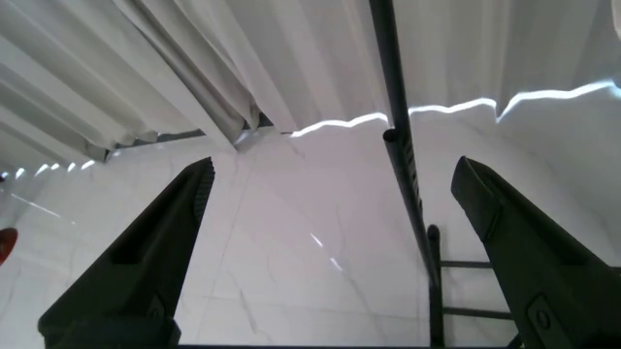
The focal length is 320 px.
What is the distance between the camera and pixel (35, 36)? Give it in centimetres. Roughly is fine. 135
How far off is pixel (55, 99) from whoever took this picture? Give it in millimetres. 1622
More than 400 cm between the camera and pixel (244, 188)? no
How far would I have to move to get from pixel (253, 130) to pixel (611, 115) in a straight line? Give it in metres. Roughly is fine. 1.44
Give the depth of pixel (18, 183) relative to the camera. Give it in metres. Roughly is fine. 2.33
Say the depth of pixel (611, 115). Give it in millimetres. 1042
